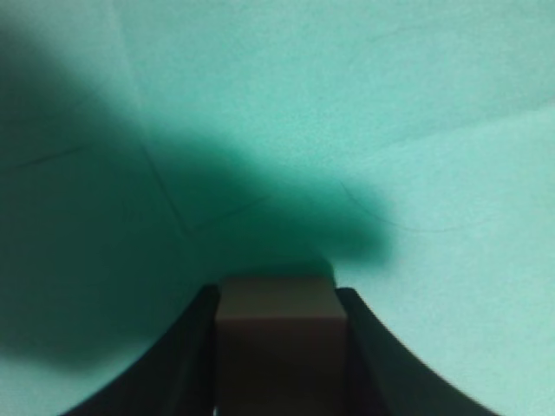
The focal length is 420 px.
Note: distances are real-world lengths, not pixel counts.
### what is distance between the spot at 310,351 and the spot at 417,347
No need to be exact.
~2 in

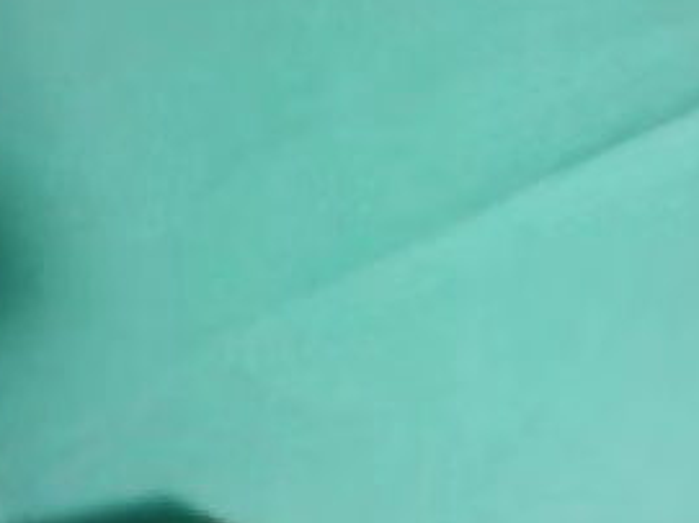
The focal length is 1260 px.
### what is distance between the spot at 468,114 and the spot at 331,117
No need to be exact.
~1 in

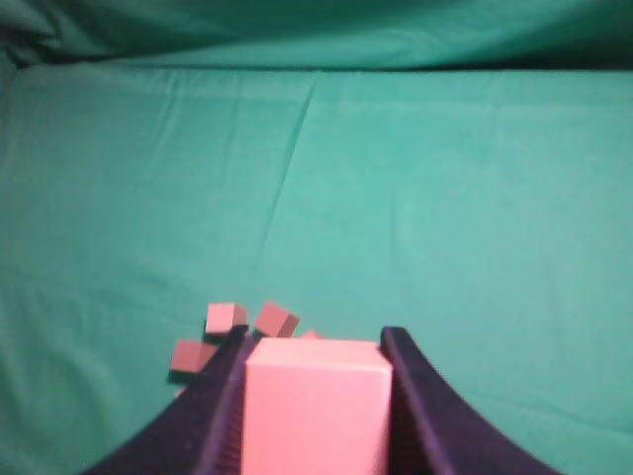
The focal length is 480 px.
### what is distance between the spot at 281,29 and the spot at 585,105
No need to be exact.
~15 in

